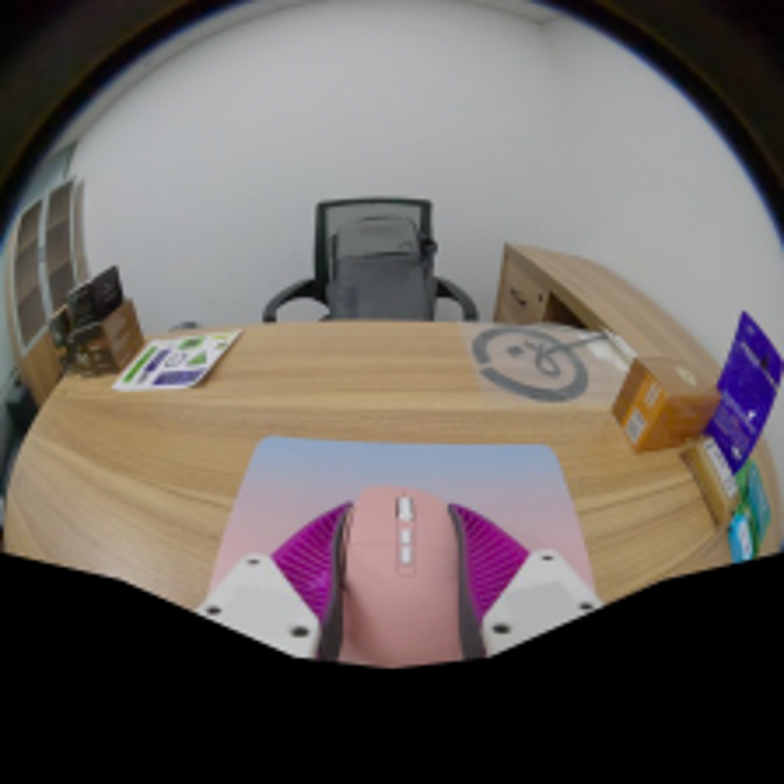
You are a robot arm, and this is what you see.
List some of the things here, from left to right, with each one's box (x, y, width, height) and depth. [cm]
white printed paper: [112, 329, 130, 63]; 36.2 cm
pink blue mouse pad: [210, 438, 385, 154]; 22.0 cm
black office chair: [262, 196, 218, 126]; 89.8 cm
gray backpack: [326, 217, 112, 105]; 89.9 cm
clear plastic bag: [462, 322, 168, 88]; 34.9 cm
wooden cabinet: [494, 245, 112, 84]; 86.9 cm

